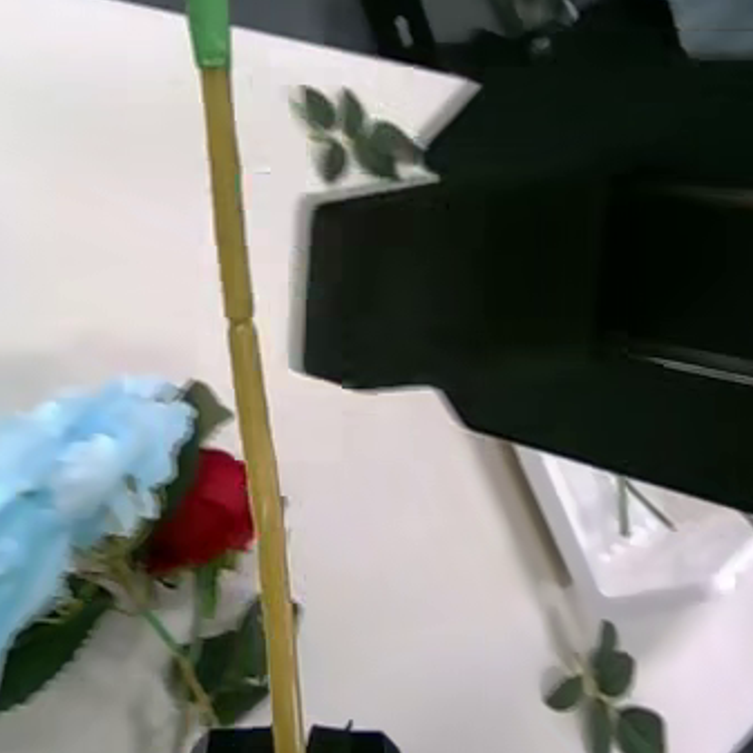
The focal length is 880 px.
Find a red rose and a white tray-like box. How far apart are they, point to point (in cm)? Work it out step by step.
Red rose: at (211, 510), depth ≈ 46.7 cm
White tray-like box: at (628, 541), depth ≈ 80.3 cm
Difference in the image plane ≈ 36.4 cm
Depth difference = 80.3 - 46.7 = 33.6 cm
Straight-line distance = sqrt(difference in the image plane^2 + depth difference^2) = sqrt(36.4^2 + 33.6^2) = 49.5 cm
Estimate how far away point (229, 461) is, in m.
0.491
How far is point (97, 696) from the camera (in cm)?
45.1
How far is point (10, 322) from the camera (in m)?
0.506
